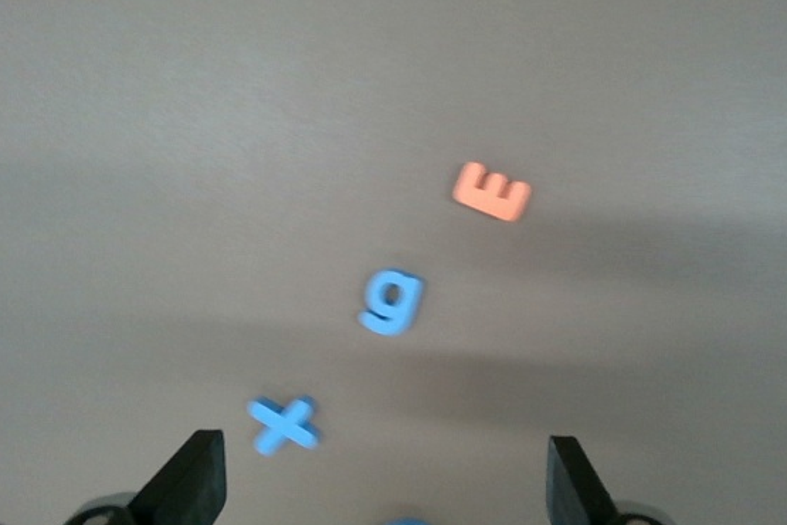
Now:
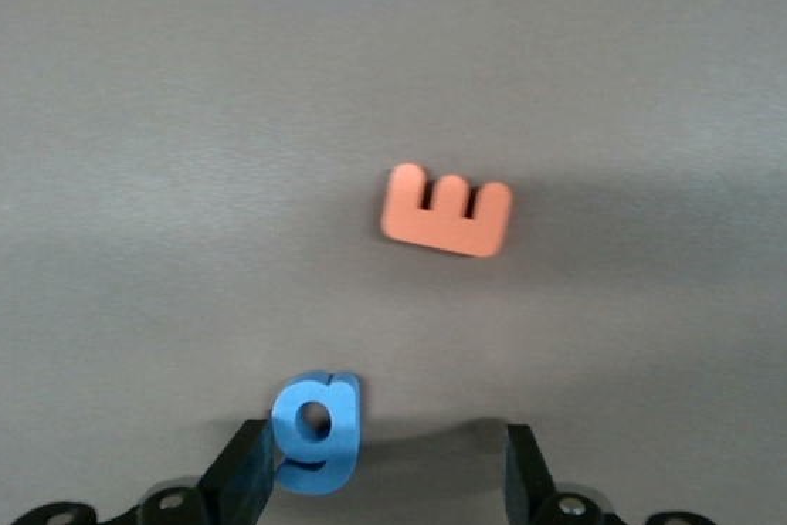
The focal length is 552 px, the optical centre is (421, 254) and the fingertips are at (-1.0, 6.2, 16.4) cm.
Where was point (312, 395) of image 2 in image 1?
[394, 280]
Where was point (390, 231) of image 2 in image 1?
[456, 197]
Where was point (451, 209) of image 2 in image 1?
[494, 191]
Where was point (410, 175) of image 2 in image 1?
[474, 168]
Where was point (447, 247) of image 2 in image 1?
[488, 212]
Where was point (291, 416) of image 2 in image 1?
[378, 292]
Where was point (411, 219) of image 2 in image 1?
[470, 192]
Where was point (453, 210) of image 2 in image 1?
[495, 192]
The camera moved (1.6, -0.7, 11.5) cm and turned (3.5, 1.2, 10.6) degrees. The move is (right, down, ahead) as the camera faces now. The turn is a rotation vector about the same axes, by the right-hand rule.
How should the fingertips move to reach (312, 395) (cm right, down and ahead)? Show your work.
Same point in image 1: (394, 280)
Lens distortion: small
Corrected for the turn = (394, 280) rotated by (-3.5, -1.2, -10.6) degrees = (391, 319)
Shift in x = 391 − 312 = 79 px
Pixels from centre = 391 − 421 = -30 px
Depth = (focal length × move right − pixels from centre × move ahead) ÷ shift = (552 × 1.6 − (-30) × 11.5) ÷ 79 = (883.2 − (-345)) ÷ 79 = 1228.2 ÷ 79 = 15.5 cm
Right of the camera = (x − centre x) × depth ÷ focal length = (312 − 421) × 15.5 ÷ 552 = -3.1 cm
Down from the camera = (y − centre y) × depth ÷ focal length = (395 − 254) × 15.5 ÷ 552 = 4.0 cm
Offset = (right, down, depth) − fingertips = (-3.1, 4.0, 15.5) − (-1.0, 6.2, 16.4) = (-2.1, -2.2, -0.9) cm
If I closed now, would that point be between the fingertips? no
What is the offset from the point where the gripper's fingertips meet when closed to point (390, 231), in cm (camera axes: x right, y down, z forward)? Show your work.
Same point in image 1: (456, 197)
Lens distortion: small
Corrected for the turn = (456, 197) rotated by (-3.5, -1.2, -10.6) degrees = (436, 226)
Shift in x = 436 − 390 = 46 px
Pixels from centre = 436 − 421 = 15 px
Depth = (focal length × move right − pixels from centre × move ahead) ÷ shift = (552 × 1.6 − 15 × 11.5) ÷ 46 = (883.2 − 172.5) ÷ 46 = 710.7 ÷ 46 = 15.5 cm
Right of the camera = (x − centre x) × depth ÷ focal length = (390 − 421) × 15.5 ÷ 552 = -0.9 cm
Down from the camera = (y − centre y) × depth ÷ focal length = (231 − 254) × 15.5 ÷ 552 = -0.6 cm
Offset = (right, down, depth) − fingertips = (-0.9, -0.6, 15.5) − (-1.0, 6.2, 16.4) = (0.1, -6.8, -0.9) cm
If I closed now, would that point be between the fingertips? no
